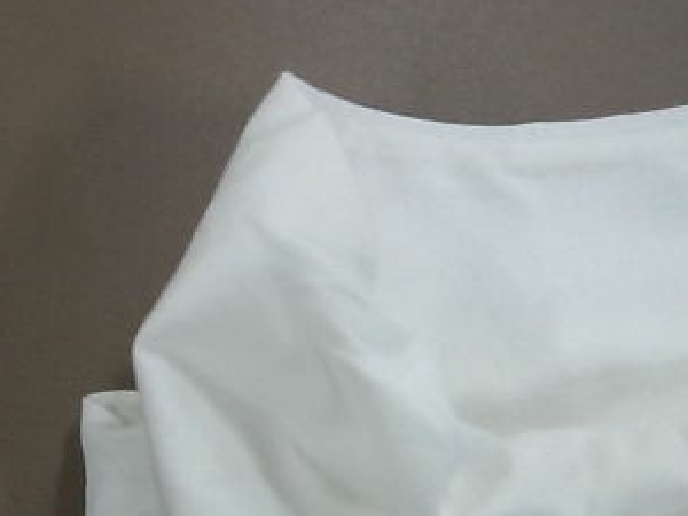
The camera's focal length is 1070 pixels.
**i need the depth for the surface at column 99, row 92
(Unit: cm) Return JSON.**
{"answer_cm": 22.9}

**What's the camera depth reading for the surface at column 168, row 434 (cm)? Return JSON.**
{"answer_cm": 18.9}

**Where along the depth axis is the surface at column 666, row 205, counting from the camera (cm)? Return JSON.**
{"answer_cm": 24.7}

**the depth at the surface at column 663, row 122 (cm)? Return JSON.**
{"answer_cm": 25.7}

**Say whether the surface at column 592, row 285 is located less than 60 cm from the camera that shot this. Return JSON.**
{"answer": true}

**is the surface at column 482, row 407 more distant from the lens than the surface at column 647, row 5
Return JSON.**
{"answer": false}

